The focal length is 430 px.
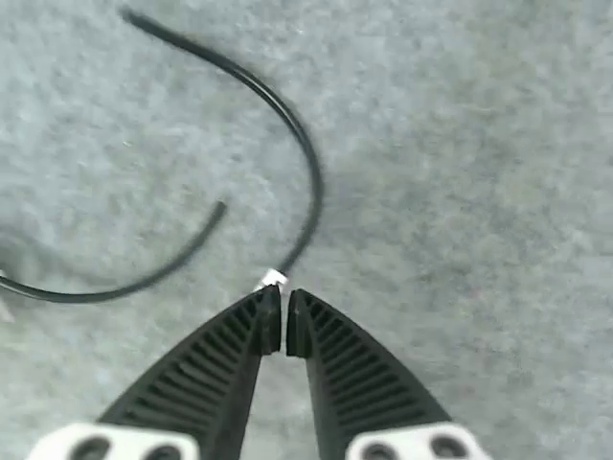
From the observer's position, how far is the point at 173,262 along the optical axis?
16.3cm

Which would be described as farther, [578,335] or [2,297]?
[578,335]

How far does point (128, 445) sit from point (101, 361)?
10.7 cm

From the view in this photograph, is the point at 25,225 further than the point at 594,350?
No

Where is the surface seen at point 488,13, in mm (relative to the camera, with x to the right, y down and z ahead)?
(66, -83, 167)

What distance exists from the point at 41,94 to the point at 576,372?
235 mm

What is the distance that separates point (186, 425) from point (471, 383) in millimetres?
134

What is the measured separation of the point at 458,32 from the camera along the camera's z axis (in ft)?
0.546

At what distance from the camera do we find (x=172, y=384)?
8.8 centimetres

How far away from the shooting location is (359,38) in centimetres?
16.4

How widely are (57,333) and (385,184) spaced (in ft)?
0.447

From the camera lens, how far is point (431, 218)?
0.560 feet

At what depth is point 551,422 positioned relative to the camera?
0.182 m

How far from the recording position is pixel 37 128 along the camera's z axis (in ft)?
0.513

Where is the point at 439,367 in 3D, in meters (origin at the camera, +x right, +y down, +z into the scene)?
(0.050, 0.055, 0.175)

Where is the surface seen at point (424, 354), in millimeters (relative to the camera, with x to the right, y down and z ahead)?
(44, 50, 174)

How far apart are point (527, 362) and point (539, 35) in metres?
0.131

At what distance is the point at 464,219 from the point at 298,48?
0.092m

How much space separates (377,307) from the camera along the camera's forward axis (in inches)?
6.76

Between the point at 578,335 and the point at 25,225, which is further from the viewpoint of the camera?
the point at 578,335

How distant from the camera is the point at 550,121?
0.172 metres
